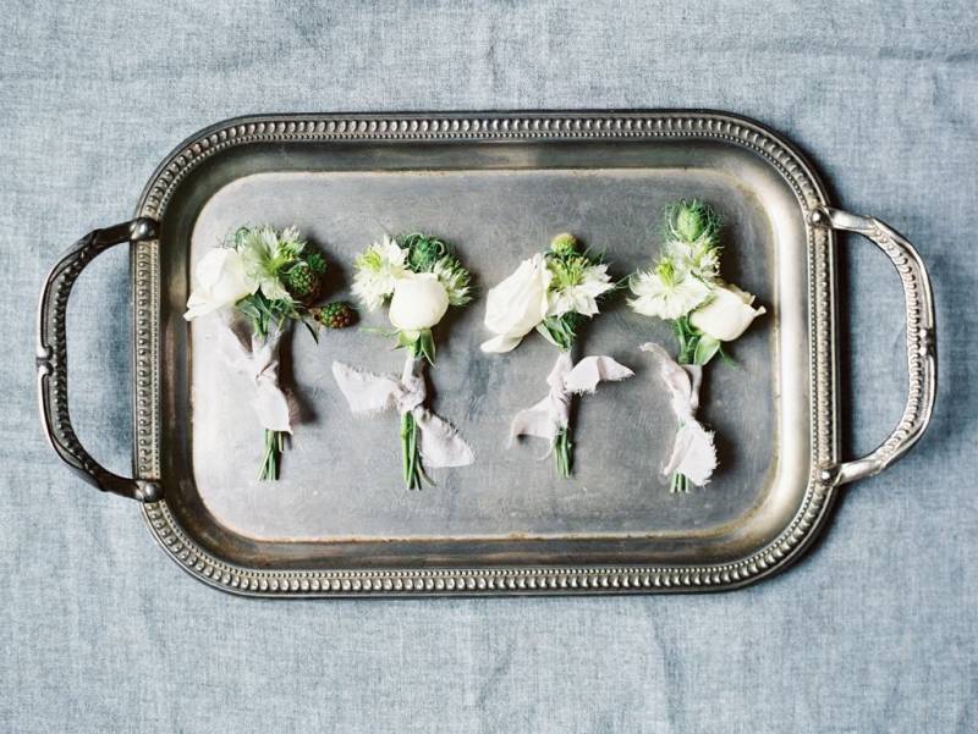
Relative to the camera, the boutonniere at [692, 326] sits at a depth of 64.5 centimetres.
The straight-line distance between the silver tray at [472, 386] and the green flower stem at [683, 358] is 9.9 centimetres.
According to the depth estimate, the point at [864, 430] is 66.0 centimetres from the camera.
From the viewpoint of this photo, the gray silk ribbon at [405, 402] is 64.7 centimetres away.
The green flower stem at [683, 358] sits 65.1 centimetres from the camera.
